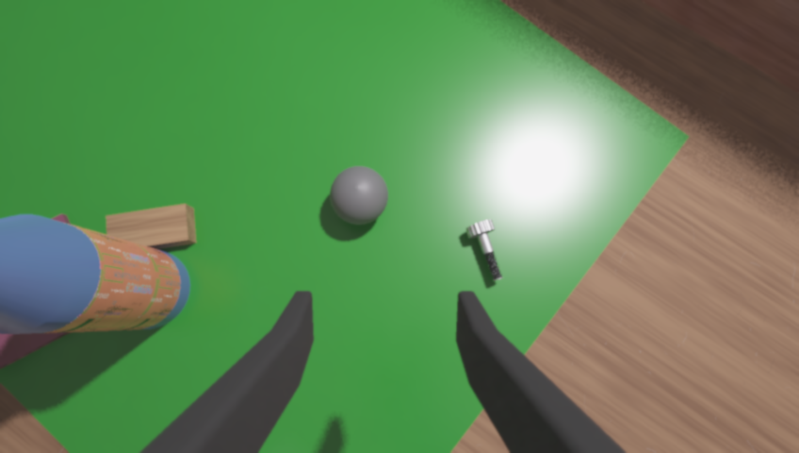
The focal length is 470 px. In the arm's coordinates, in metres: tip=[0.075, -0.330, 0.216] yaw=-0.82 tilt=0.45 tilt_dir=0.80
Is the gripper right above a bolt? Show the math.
Bolt: at (485, 244)
Going straight down, the gripper lands at: (391, 318)
Error right in the picture ~ 0.065 m
Error up in the picture ~ 0.049 m
Picture right, in the arm's axes = (cos(yaw), sin(yaw)) = (cos(-0.82), sin(-0.82)) = (0.682, -0.731)
Picture up, in the arm's axes = (-sin(yaw), cos(yaw)) = (0.731, 0.682)
Move = error right * picture right + error up * picture up = 0.065 * (0.682, -0.731) + 0.049 * (0.731, 0.682) = (0.080, -0.014) m
New position = tip + move = (0.075, -0.330) + (0.080, -0.014) = (0.155, -0.344) m
Length of the move = sqrt(0.080**2 + (-0.014)**2) = 0.081 m
Lined up (within 0.02 m)? 0.081 >= 0.02, so no
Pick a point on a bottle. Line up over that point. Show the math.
Bottle: at (83, 279)
Going straight down, the gripper lands at: (391, 318)
Error right in the picture ~ -0.141 m
Error up in the picture ~ 0.018 m
Picture right, in the arm's axes = (cos(yaw), sin(yaw)) = (cos(-0.82), sin(-0.82)) = (0.682, -0.731)
Picture up, in the arm's axes = (-sin(yaw), cos(yaw)) = (0.731, 0.682)
Move = error right * picture right + error up * picture up = -0.141 * (0.682, -0.731) + 0.018 * (0.731, 0.682) = (-0.083, 0.115) m
New position = tip + move = (0.075, -0.330) + (-0.083, 0.115) = (-0.008, -0.215) m
Length of the move = sqrt((-0.083)**2 + 0.115**2) = 0.142 m
Lined up to begin with (within 0.02 m)? 0.142 >= 0.02, so no
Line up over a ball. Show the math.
Ball: at (359, 194)
Going straight down, the gripper lands at: (391, 318)
Error right in the picture ~ -0.020 m
Error up in the picture ~ 0.078 m
Picture right, in the arm's axes = (cos(yaw), sin(yaw)) = (cos(-0.82), sin(-0.82)) = (0.682, -0.731)
Picture up, in the arm's axes = (-sin(yaw), cos(yaw)) = (0.731, 0.682)
Move = error right * picture right + error up * picture up = -0.020 * (0.682, -0.731) + 0.078 * (0.731, 0.682) = (0.043, 0.068) m
New position = tip + move = (0.075, -0.330) + (0.043, 0.068) = (0.118, -0.262) m
Length of the move = sqrt(0.043**2 + 0.068**2) = 0.080 m
Lined up to begin with (within 0.02 m)? 0.080 >= 0.02, so no
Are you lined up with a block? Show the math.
Block: at (154, 226)
Going straight down, the gripper lands at: (391, 318)
Error right in the picture ~ -0.163 m
Error up in the picture ~ 0.063 m
Picture right, in the arm's axes = (cos(yaw), sin(yaw)) = (cos(-0.82), sin(-0.82)) = (0.682, -0.731)
Picture up, in the arm's axes = (-sin(yaw), cos(yaw)) = (0.731, 0.682)
Move = error right * picture right + error up * picture up = -0.163 * (0.682, -0.731) + 0.063 * (0.731, 0.682) = (-0.065, 0.162) m
New position = tip + move = (0.075, -0.330) + (-0.065, 0.162) = (0.010, -0.168) m
Length of the move = sqrt((-0.065)**2 + 0.162**2) = 0.175 m
Lined up (within 0.02 m)? 0.175 >= 0.02, so no
